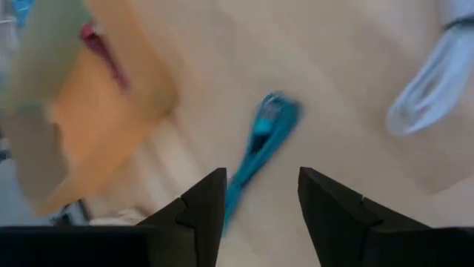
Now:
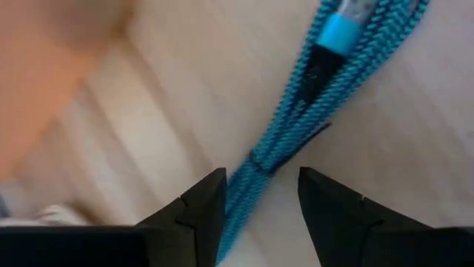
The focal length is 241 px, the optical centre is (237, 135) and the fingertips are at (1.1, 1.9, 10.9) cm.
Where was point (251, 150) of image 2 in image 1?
[233, 175]
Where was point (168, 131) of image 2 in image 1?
[193, 165]
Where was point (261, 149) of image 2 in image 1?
[238, 174]
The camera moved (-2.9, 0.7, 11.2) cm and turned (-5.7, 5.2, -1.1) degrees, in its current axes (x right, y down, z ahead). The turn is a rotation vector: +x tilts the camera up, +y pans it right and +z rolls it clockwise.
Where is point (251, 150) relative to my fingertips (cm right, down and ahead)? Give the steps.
In image 1: (233, 175)
Lens distortion: small
With the camera's turn undone = (233, 175) rotated by (5.7, -5.2, 1.1) degrees = (211, 151)
Parallax in x = 211 − 251 = -40 px
Pixels from centre = 211 − 237 = -26 px
Depth = (focal length × move right − pixels from centre × move ahead) / parallax = (241 × (-2.9) − (-26) × 11.2) / (-40) = (-698.9 − (-291.2)) / (-40) = -407.7 / (-40) = 10.2 cm
Right of the camera = (x − centre x) × depth / focal length = (251 − 237) × 10.2 / 241 = 0.6 cm
Down from the camera = (y − centre y) × depth / focal length = (150 − 135) × 10.2 / 241 = 0.6 cm
Offset = (right, down, depth) − fingertips = (0.6, 0.6, 10.2) − (1.1, 1.9, 10.9) = (-0.5, -1.3, -0.7) cm
Would closing now pinch that exact spot? maybe
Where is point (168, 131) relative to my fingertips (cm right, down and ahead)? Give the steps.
In image 1: (193, 165)
Lens distortion: small
With the camera's turn undone = (193, 165) rotated by (5.7, -5.2, 1.1) degrees = (170, 140)
Parallax in y = 140 − 131 = 9 px, too small to triangulate
Depth ≈ 13.4 cm
Right of the camera = (x − centre x) × depth / focal length = (168 − 237) × 13.4 / 241 = -3.8 cm
Down from the camera = (y − centre y) × depth / focal length = (131 − 135) × 13.4 / 241 = -0.2 cm
Offset = (right, down, depth) − fingertips = (-3.8, -0.2, 13.4) − (1.1, 1.9, 10.9) = (-4.9, -2.1, 2.5) cm
Would closing now pinch that exact spot? no
